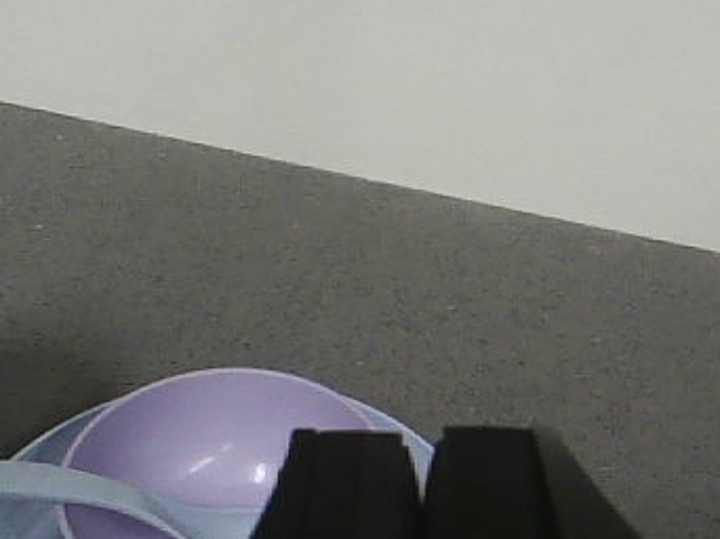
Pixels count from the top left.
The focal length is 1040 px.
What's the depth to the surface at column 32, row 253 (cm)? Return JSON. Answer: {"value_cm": 66.5}
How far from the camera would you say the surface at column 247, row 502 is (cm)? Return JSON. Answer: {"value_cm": 48.2}
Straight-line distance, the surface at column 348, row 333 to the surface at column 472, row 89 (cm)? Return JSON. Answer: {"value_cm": 21.1}
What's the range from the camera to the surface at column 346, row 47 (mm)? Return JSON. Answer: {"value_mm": 732}
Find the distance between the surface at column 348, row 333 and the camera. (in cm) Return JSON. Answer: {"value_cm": 61.7}
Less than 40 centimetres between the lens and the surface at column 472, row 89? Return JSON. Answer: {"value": false}
